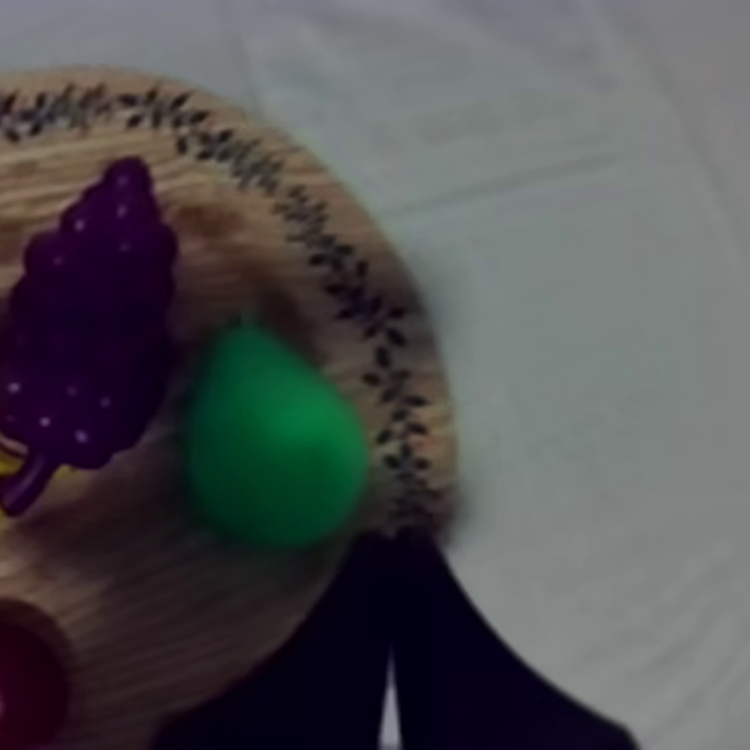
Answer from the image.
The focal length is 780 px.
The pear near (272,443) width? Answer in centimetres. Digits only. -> 6.2
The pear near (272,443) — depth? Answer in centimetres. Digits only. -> 23.5
